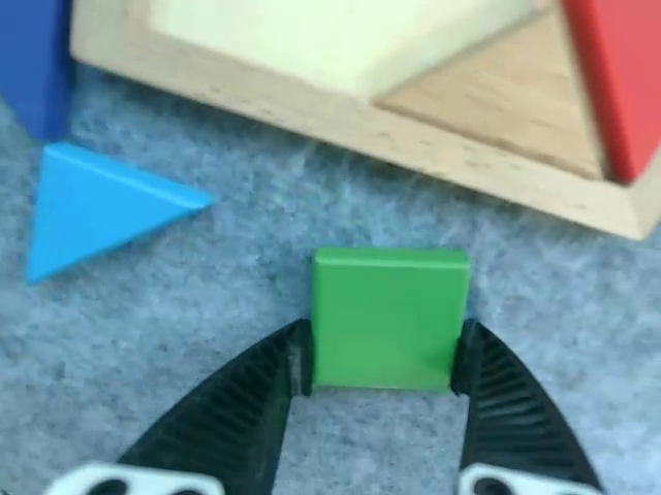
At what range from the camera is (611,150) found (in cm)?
9.4

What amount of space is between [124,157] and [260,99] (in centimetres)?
3.6

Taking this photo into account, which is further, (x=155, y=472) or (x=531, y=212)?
(x=531, y=212)

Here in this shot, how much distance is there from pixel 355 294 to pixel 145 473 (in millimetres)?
52

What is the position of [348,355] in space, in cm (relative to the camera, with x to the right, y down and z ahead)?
(0.2, 2.6, 11.1)

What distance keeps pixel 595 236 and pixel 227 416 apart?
89mm

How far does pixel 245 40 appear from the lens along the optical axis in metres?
0.088

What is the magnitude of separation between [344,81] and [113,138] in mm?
51

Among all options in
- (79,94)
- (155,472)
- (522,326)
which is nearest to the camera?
(155,472)

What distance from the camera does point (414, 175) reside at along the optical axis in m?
0.102

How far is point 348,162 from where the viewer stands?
0.101m

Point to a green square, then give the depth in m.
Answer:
[389, 315], 0.105 m

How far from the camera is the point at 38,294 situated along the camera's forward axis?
116 millimetres

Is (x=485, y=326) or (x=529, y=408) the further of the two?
(x=485, y=326)

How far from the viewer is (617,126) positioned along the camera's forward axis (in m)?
0.090

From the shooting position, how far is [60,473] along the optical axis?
14.0 centimetres

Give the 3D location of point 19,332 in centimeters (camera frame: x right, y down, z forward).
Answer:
(-8.3, 2.2, 12.0)

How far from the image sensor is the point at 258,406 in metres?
0.092
